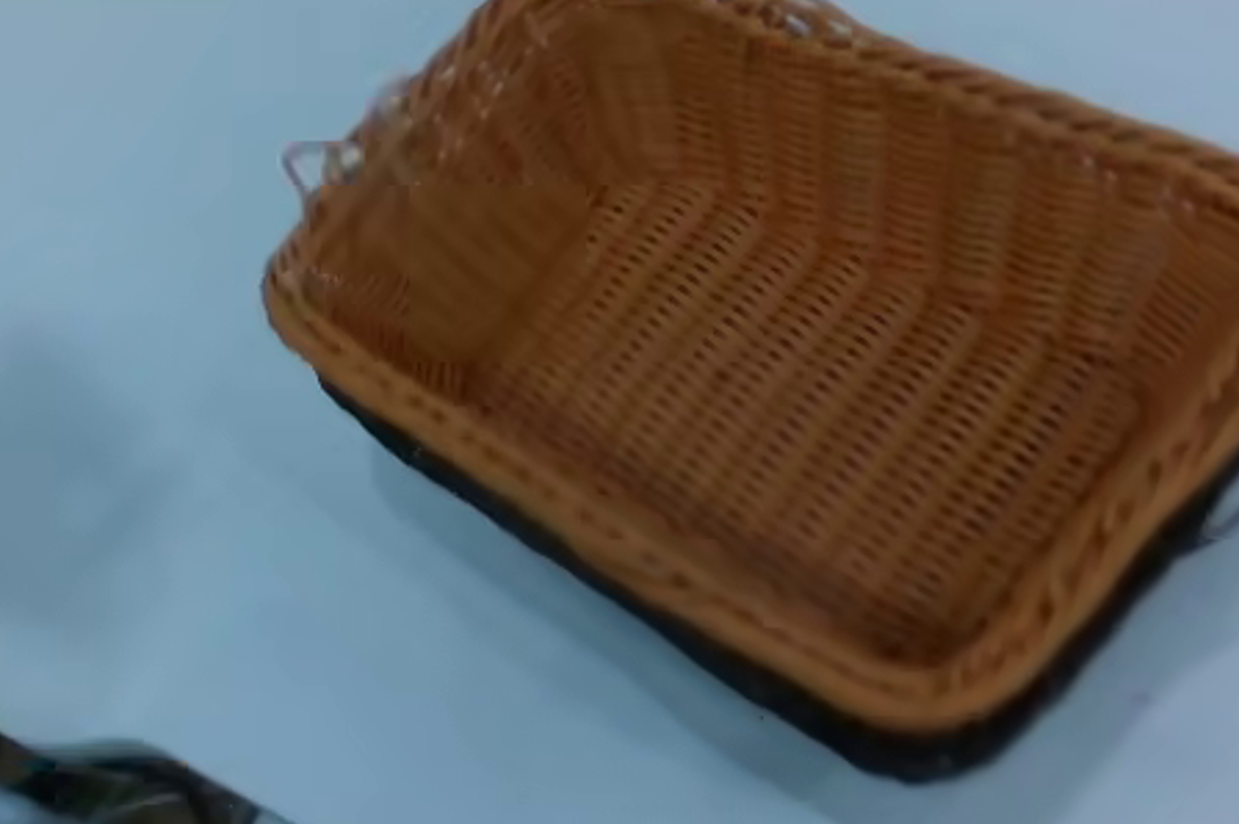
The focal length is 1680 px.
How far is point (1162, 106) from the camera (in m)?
0.641
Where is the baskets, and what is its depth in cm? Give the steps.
Pixel: (822, 360)
Edges: (449, 42), (1186, 552)
Span in pixels = √((1186 - 449)² + (552 - 42)²) = 896 px
True span ≈ 31.2 cm
Depth = focal length × true span / span in pixels = 1680 × 31.2 / 896 = 58.5 cm
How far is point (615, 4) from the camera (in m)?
0.629
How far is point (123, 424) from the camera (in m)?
0.739
